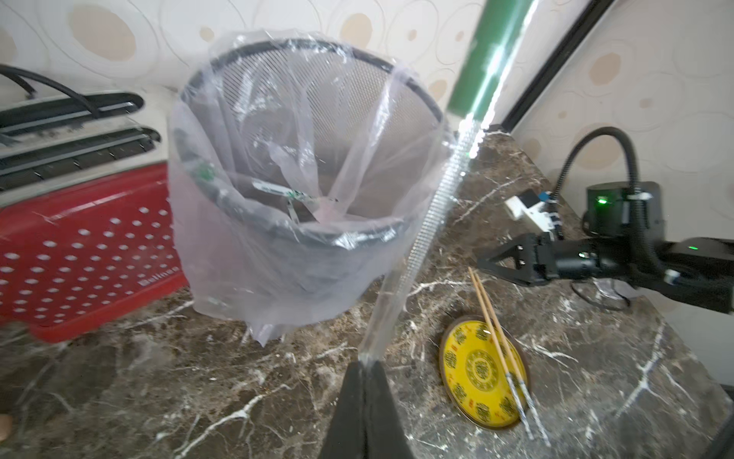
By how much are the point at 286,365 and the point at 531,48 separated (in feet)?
2.622

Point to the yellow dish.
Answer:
(472, 369)

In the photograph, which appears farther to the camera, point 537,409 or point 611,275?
point 537,409

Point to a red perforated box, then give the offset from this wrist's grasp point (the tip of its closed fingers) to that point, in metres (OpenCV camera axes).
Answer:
(79, 254), offset (-0.276, -0.027, 0.154)

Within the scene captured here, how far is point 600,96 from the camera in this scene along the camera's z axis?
0.595m

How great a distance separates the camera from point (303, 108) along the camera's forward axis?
12.28 inches

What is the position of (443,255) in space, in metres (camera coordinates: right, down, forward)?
(0.154, 0.047, 0.500)

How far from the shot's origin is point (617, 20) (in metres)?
0.541

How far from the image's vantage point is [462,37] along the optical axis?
20.05 inches

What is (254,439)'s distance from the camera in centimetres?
31.8

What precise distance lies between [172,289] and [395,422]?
41.3 centimetres

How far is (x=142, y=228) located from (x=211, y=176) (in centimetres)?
17.7

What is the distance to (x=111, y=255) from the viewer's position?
10.64 inches

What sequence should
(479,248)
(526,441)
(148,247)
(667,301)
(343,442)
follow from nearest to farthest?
(343,442) → (148,247) → (526,441) → (479,248) → (667,301)

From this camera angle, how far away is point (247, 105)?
0.271 metres

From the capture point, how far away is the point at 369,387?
0.260ft

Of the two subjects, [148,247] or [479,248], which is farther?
[479,248]

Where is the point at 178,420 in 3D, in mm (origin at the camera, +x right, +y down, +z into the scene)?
(-226, 218, 313)

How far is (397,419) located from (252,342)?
0.360m
